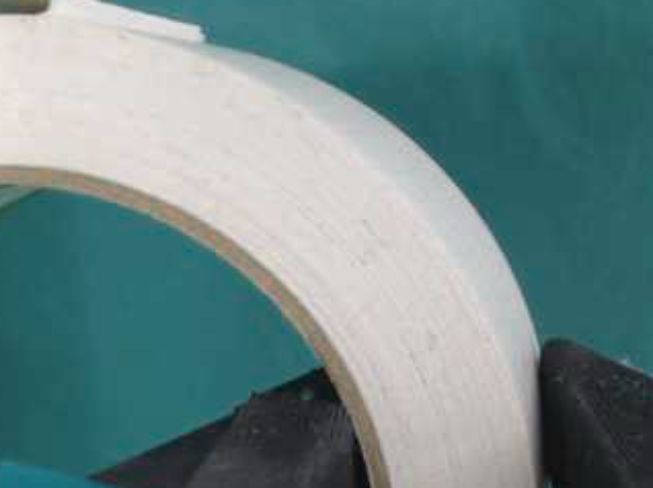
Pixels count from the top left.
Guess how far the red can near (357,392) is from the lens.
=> I don't see a red can.
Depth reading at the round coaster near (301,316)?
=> This image doesn't seem to have a round coaster in it.
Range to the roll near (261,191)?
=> The depth is 0.122 meters.
